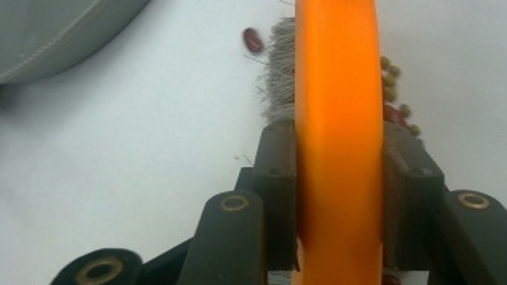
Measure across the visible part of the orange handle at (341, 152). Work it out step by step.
Actual span ≈ 2.0 cm
Opposite edges: (298, 152), (379, 153)
Span in pixels = √((379 - 298)² + (153 - 152)²) = 81 px
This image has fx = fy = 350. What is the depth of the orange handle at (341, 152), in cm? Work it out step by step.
Distance = focal length · actual span / span in pixels = 350 · 2.0 / 81 = 8.6 cm
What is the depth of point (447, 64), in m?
0.142
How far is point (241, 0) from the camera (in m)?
0.185
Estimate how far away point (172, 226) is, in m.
0.162
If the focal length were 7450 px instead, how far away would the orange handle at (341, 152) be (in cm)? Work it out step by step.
Distance = focal length · actual span / span in pixels = 7450 · 2.0 / 81 = 184.0 cm
